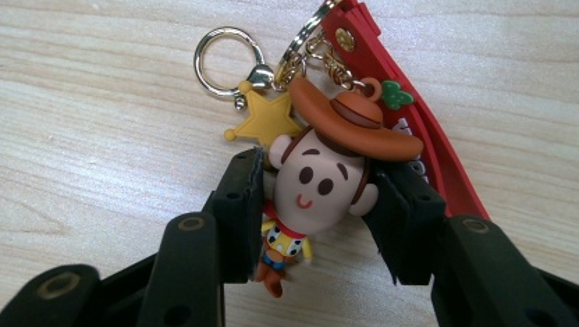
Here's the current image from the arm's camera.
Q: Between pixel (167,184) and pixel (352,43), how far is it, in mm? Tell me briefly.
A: Straight line: 78 mm.
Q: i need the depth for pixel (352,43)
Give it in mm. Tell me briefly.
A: It's roughly 87 mm from the lens.
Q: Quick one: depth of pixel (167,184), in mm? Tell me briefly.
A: 109 mm or so.
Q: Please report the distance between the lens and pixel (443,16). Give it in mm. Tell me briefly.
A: Roughly 102 mm.
